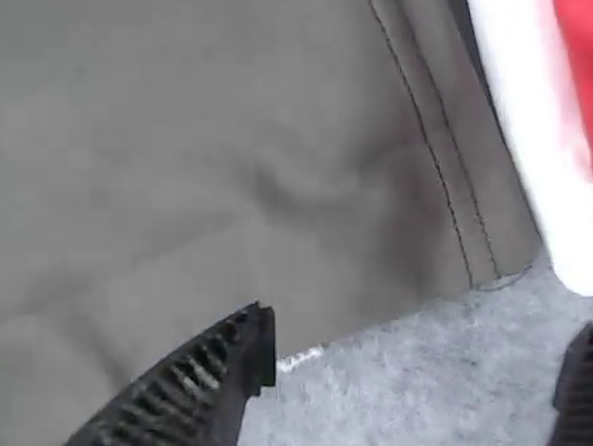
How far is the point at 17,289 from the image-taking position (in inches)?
7.80

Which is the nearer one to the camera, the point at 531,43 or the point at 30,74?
the point at 531,43

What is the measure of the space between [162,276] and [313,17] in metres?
0.09

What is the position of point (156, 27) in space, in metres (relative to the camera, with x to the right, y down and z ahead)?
(-0.040, -0.055, 0.171)

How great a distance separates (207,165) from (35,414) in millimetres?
111

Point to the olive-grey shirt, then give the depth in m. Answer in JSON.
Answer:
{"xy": [163, 135], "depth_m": 0.178}

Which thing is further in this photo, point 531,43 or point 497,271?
point 497,271

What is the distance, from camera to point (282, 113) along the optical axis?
0.17 meters

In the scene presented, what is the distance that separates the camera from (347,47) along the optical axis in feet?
0.53

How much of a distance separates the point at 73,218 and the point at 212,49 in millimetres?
70

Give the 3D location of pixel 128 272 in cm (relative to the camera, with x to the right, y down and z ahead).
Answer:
(-5.4, 1.6, 18.9)

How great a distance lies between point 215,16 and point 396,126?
0.06m

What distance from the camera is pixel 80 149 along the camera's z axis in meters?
0.18

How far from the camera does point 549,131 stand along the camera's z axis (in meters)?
0.14

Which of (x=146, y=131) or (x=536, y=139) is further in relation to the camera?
(x=146, y=131)

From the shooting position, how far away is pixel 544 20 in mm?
134

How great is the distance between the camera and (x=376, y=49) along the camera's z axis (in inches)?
6.34

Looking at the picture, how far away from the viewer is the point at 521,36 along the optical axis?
5.44 inches
